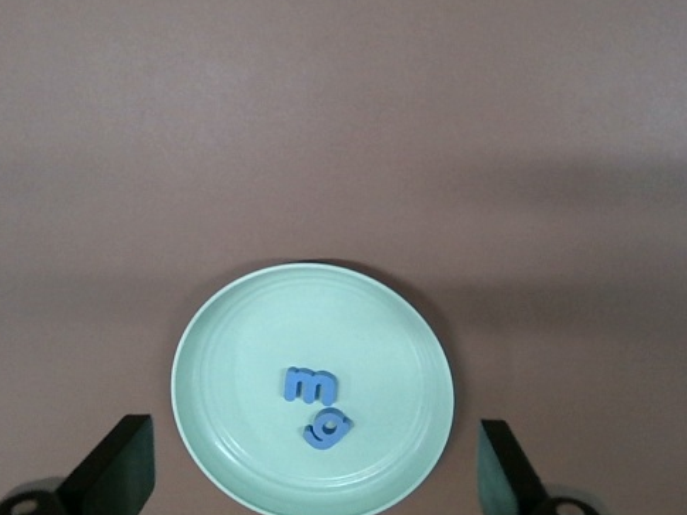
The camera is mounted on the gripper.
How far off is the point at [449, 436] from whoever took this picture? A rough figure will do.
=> 0.41 meters
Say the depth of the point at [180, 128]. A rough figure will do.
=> 0.38 meters
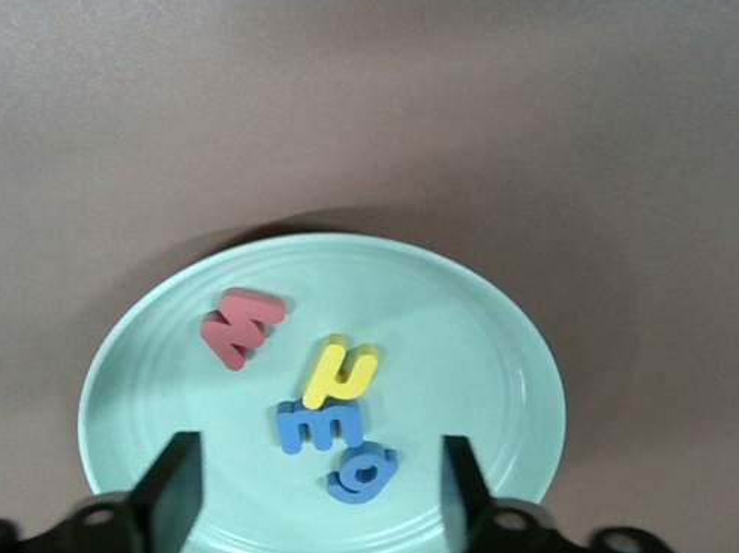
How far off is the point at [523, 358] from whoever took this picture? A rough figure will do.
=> 0.24 meters
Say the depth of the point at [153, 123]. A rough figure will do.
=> 0.21 meters
